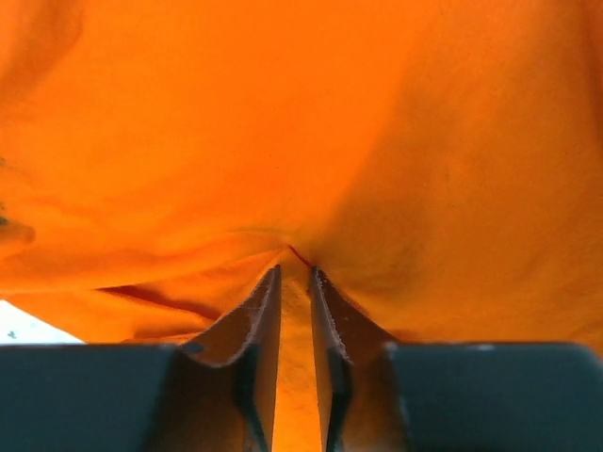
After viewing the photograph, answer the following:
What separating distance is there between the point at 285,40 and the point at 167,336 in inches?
5.36

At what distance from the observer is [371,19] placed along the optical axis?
0.414 feet

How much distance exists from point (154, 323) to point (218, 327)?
9.3 cm

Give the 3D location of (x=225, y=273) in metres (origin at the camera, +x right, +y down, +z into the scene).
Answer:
(-0.032, 0.020, 0.160)

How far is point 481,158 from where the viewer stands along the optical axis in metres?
0.131

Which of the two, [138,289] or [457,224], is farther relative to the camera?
[138,289]

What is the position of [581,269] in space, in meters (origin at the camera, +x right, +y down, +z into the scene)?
(0.104, 0.016, 0.134)

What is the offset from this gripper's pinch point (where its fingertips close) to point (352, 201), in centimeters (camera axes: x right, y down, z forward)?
(2.2, -3.0, -0.6)

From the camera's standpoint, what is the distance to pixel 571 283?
0.445 feet

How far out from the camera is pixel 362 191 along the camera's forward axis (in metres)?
0.141

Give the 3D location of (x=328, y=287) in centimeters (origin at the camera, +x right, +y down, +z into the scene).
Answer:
(0.9, 2.0, 12.2)

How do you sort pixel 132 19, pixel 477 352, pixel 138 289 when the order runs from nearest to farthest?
pixel 477 352
pixel 132 19
pixel 138 289

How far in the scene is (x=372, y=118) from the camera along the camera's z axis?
0.439 feet

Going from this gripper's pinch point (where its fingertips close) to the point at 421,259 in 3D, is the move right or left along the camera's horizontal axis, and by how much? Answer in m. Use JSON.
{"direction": "right", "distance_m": 0.049}

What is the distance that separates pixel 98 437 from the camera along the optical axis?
0.097ft

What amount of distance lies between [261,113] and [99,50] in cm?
7.1

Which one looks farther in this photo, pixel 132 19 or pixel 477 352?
pixel 132 19

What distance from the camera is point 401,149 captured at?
134 millimetres

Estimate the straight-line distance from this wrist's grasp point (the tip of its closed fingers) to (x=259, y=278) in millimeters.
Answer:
16

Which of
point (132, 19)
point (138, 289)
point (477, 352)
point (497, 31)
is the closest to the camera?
point (477, 352)

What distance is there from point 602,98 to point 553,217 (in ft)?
0.134

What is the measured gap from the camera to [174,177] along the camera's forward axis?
0.506 feet

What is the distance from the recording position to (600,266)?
132mm

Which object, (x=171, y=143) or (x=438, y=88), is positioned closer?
(x=438, y=88)

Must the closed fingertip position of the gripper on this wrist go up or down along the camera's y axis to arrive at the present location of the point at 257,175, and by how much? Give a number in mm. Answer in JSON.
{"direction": "up", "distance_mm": 41}

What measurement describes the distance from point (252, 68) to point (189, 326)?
0.368 feet

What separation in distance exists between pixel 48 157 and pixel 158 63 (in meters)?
0.068
